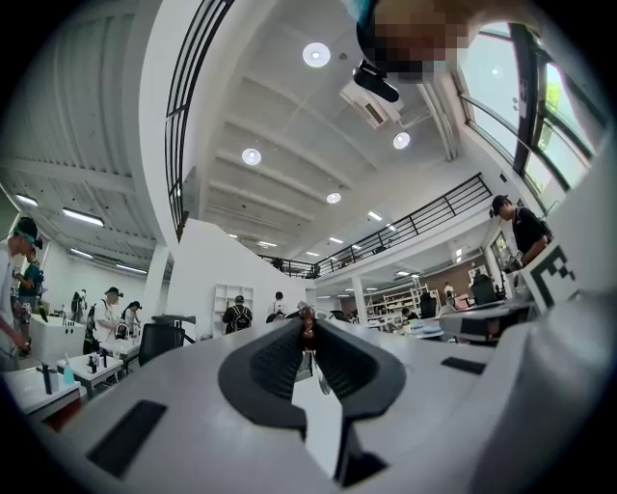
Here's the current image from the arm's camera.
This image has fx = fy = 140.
How far does the camera sit from point x=210, y=280 (metres)?
=> 3.36m
Determine the distance from point x=301, y=123 to point x=376, y=200. I need it in metres.
=> 4.11m
Determine whether point x=256, y=242 is located at a distance greater than 4m from the camera. Yes or no?
=> yes
In this picture, how far from the camera is point x=413, y=245 (metres)?
=> 4.07m
quick check: point x=376, y=200 or point x=285, y=300 closer to cam?
=> point x=285, y=300
Report the point-to-point distance between point x=210, y=280 and point x=256, y=242. I need it in metres.
=> 6.07m
